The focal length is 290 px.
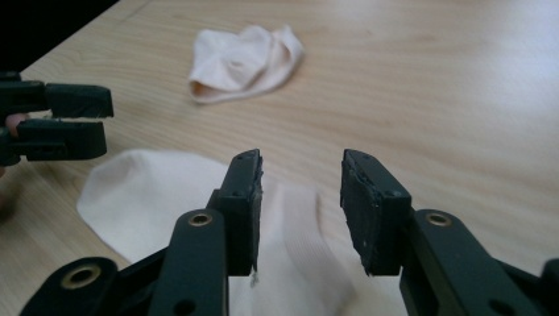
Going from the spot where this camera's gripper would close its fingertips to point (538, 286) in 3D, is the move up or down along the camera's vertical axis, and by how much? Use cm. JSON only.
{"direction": "down", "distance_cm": 1.9}

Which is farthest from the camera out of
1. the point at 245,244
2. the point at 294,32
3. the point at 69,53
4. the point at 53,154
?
the point at 69,53

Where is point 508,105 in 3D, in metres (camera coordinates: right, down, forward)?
(0.136, -0.031, 0.168)

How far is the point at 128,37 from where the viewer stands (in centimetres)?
36.2

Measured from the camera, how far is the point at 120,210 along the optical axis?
19.3 centimetres

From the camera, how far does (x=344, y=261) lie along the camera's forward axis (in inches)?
5.49

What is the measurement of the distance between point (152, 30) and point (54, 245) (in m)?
0.275

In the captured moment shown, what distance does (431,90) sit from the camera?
189 millimetres

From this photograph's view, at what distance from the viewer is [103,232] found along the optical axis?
18.4cm

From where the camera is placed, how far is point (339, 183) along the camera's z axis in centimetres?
16.5

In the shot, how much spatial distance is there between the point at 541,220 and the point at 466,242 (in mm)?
107

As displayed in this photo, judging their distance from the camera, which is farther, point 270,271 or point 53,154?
point 53,154

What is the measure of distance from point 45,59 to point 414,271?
0.502 m

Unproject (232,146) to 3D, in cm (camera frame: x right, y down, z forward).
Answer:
(-3.3, -0.8, 20.3)

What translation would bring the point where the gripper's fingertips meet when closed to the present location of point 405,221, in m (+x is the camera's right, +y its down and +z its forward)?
(0.021, 0.009, -0.044)

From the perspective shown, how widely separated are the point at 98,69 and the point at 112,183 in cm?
19.4

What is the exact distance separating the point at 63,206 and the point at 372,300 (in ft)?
0.720

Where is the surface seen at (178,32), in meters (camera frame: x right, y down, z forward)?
(-0.118, -0.147, 0.335)

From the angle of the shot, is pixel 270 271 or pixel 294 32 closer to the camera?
pixel 270 271

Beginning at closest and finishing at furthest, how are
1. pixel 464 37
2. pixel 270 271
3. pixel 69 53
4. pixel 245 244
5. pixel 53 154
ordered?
pixel 245 244
pixel 270 271
pixel 53 154
pixel 464 37
pixel 69 53

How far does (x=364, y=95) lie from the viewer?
0.202 meters

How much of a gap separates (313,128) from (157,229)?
0.388 ft

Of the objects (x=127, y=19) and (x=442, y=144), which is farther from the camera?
(x=127, y=19)

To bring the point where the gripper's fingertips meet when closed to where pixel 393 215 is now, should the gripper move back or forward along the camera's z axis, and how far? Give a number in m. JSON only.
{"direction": "back", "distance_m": 0.045}

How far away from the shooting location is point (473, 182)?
14.6 cm

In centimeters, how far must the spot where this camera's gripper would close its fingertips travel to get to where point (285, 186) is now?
6.2

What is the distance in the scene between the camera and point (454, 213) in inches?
5.50
